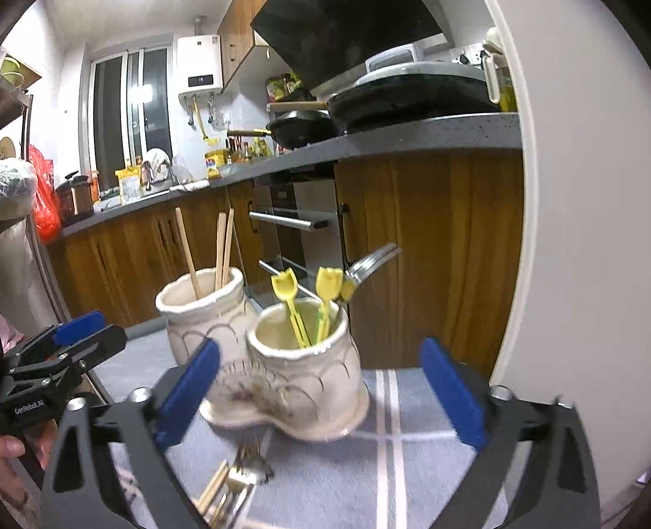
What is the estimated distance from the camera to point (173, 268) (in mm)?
1331

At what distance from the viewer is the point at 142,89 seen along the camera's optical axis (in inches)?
54.30

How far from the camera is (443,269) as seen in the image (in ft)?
1.284

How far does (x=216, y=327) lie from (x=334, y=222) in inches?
18.44

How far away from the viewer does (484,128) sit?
236mm

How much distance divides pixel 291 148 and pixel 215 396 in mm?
1144

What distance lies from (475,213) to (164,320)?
5.372 feet

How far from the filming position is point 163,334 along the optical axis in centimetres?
130.7

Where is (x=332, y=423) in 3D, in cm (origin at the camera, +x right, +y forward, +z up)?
(0.7, 19.9, -14.0)

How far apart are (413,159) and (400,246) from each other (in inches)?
6.22

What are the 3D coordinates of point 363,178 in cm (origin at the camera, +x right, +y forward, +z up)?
(7.4, 48.5, 16.8)

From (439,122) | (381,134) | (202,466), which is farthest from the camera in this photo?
(381,134)

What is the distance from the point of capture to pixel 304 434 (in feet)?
0.641

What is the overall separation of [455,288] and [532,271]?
0.205 metres

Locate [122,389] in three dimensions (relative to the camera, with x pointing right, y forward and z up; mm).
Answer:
(-976, 857, -601)

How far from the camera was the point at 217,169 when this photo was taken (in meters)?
1.632

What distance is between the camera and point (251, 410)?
0.215 metres

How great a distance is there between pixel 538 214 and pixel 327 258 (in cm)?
55.8

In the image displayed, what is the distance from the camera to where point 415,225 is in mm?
414

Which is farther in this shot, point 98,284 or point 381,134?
point 98,284

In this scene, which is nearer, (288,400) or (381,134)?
(288,400)

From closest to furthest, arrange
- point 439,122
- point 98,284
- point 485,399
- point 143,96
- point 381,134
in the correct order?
point 485,399
point 439,122
point 381,134
point 98,284
point 143,96

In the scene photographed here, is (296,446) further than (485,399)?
Yes
